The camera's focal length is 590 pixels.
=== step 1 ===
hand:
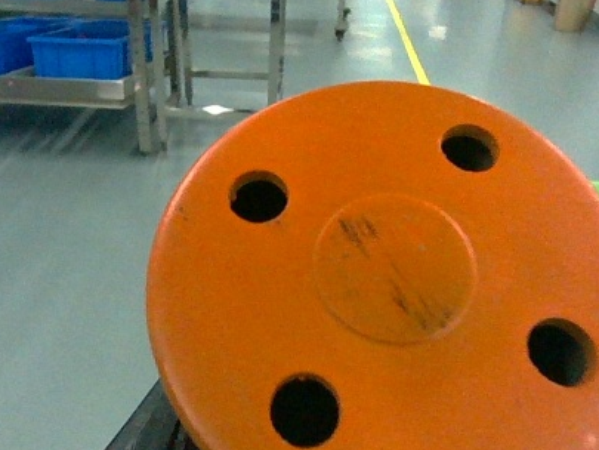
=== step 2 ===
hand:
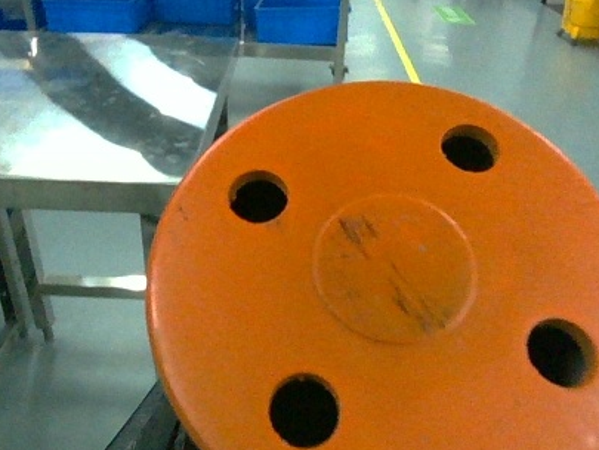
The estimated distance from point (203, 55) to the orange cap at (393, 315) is 1.032 m.
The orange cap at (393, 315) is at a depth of 0.073 m.
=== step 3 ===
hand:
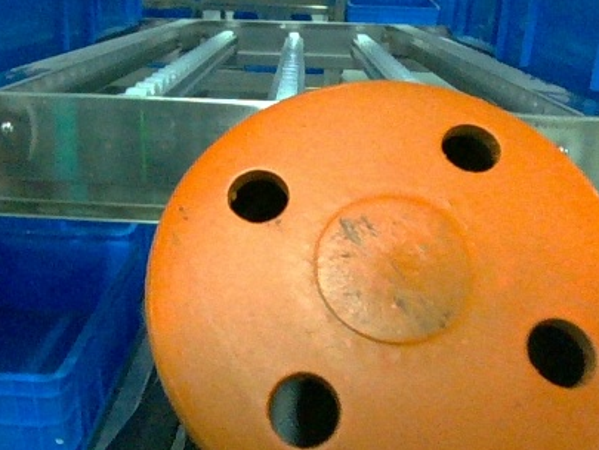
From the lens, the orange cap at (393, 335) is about 0.072 m away.
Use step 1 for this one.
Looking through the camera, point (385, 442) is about 0.074 m away.
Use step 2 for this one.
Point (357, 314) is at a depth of 0.073 m.
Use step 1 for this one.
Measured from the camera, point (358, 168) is 0.077 m away.
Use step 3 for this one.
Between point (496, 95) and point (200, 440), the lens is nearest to point (200, 440).
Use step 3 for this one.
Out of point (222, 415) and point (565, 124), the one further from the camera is point (565, 124).
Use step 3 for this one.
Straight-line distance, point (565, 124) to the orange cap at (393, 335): 0.408 m.
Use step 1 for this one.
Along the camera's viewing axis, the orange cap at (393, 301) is 0.078 m out.
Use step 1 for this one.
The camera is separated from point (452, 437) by 0.074 m.
